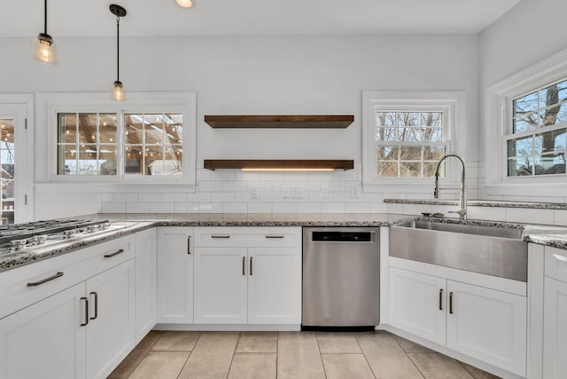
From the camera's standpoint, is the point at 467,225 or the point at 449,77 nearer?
the point at 467,225

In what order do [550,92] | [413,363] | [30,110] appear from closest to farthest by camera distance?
1. [413,363]
2. [550,92]
3. [30,110]

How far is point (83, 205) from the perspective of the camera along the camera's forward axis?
2.88 m

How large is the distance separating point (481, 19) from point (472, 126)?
0.98m

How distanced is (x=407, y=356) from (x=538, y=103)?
2.33 meters

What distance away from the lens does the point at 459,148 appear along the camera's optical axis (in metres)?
2.85

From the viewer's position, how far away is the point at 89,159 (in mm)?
2938

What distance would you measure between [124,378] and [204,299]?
0.67m

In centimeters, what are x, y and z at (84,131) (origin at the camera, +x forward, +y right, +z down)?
(294, -209, -61)

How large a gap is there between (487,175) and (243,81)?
2.61 m

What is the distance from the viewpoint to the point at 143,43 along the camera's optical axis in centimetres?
285

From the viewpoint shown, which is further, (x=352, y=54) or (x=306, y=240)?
(x=352, y=54)

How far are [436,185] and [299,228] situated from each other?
116cm

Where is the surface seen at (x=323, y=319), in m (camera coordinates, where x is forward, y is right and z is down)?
(2.21, 0.32, 1.02)

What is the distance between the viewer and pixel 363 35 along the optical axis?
286cm

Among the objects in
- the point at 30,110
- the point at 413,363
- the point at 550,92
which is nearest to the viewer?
the point at 413,363

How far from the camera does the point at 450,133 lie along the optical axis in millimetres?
2881

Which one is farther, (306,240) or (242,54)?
(242,54)

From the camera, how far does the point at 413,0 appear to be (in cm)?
234

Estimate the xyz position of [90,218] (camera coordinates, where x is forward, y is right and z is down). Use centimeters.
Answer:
(225, -155, 24)

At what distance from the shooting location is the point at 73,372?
52.2 inches

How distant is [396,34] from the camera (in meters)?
2.84

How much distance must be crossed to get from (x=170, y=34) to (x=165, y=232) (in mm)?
2018
